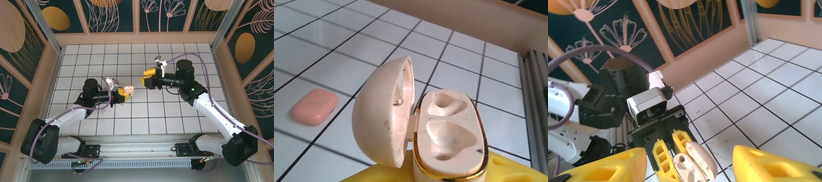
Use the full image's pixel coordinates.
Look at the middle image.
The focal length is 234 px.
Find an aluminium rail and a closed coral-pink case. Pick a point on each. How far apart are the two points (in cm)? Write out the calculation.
Aluminium rail: pixel (535, 114), depth ≈ 46.6 cm
Closed coral-pink case: pixel (314, 106), depth ≈ 31.4 cm
Offset across the image ≈ 36.3 cm
Depth offset = 46.6 − 31.4 = 15.2 cm
Straight-line distance = √(offset across the image² + depth offset²) = √(36.3² + 15.2²) = 39.4 cm
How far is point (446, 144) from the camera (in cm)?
7.6
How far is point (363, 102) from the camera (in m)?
0.067
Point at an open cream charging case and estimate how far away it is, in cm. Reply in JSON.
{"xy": [450, 138], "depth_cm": 7.8}
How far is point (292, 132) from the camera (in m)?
0.299
